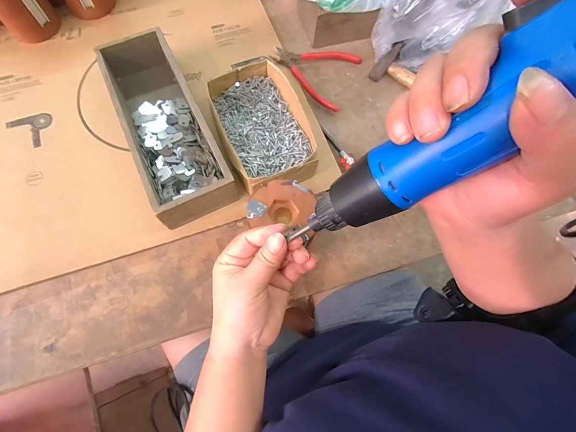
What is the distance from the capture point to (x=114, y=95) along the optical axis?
0.389 meters

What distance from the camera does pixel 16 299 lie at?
0.370 metres

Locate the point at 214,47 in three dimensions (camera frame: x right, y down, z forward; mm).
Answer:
(-126, -287, 510)

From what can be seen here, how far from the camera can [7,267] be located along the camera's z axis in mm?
367

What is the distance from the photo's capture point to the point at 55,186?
1.342 feet

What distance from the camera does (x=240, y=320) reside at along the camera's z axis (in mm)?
232

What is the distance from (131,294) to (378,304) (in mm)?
333

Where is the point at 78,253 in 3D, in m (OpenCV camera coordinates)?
(-0.271, 0.048, 0.379)

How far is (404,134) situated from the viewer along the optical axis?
0.480 feet

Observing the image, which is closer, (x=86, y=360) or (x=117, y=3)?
(x=86, y=360)

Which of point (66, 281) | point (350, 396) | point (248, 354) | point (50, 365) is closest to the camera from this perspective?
point (350, 396)

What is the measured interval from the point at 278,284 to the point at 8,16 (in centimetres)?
58.8

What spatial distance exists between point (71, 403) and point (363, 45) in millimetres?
816

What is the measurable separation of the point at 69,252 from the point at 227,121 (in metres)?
0.274

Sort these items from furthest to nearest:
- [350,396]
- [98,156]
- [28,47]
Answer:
[28,47] > [98,156] > [350,396]

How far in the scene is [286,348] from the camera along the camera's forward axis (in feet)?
1.466

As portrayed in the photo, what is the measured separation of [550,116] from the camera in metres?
0.109

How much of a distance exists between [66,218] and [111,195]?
64 millimetres

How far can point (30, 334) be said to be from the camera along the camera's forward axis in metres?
0.355

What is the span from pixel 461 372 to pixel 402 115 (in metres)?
0.159

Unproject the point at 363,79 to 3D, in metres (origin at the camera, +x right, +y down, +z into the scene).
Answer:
(0.122, -0.227, 0.511)

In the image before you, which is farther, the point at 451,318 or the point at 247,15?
the point at 247,15

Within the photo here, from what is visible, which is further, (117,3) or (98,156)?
(117,3)
